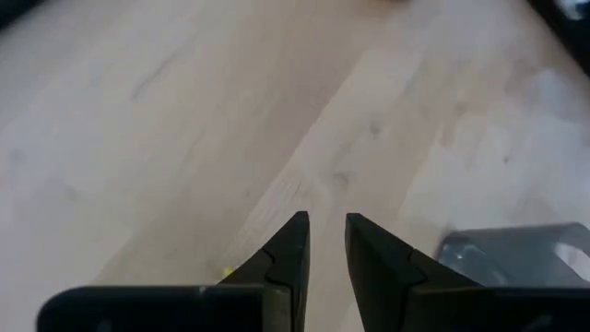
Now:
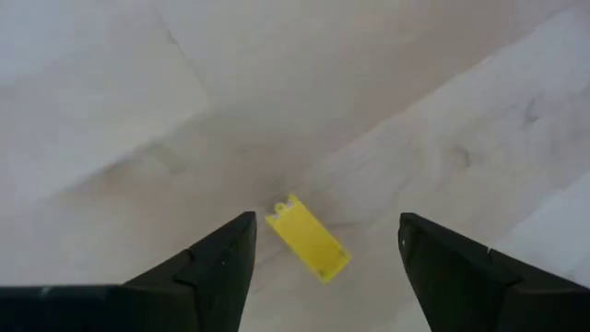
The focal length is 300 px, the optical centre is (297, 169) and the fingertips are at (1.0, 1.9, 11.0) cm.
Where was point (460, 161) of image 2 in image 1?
[341, 182]
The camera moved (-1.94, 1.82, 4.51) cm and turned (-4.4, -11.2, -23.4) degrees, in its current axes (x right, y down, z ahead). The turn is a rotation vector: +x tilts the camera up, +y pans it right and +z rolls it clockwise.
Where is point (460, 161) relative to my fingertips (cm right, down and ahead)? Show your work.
In image 1: (341, 182)
Lens distortion: small
Corrected for the turn = (341, 182) rotated by (4.4, 11.2, 23.4) degrees = (397, 189)
Shift in x = 397 - 460 = -63 px
Pixels from centre = 397 - 297 = 100 px
Depth = (focal length * move right - pixels from centre * move ahead) / shift = (300 * (-1.94) - 100 * 4.51) / (-63) = (-582 - 451) / (-63) = -1033 / (-63) = 16.4 cm
Right of the camera = (x - centre x) * depth / focal length = (460 - 297) * 16.4 / 300 = 8.9 cm
Down from the camera = (y - centre y) * depth / focal length = (161 - 169) * 16.4 / 300 = -0.4 cm
Offset = (right, down, depth) - fingertips = (8.9, -0.4, 16.4) - (1.0, 1.9, 11.0) = (7.9, -2.3, 5.4) cm
If I closed now, would that point be between the fingertips? no
